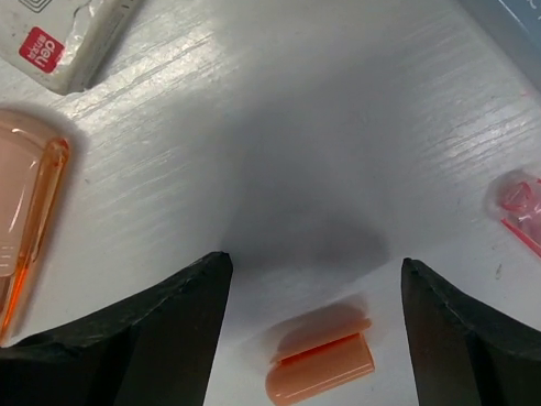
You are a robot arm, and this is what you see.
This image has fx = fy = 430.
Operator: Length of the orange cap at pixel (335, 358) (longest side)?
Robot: Based on the photo, the length of the orange cap at pixel (335, 358) is estimated at 4.0 cm.
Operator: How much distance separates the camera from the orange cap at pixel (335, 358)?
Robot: In camera coordinates, the orange cap at pixel (335, 358) has a depth of 15.7 cm.
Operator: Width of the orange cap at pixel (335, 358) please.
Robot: The orange cap at pixel (335, 358) measures 2.1 cm across.
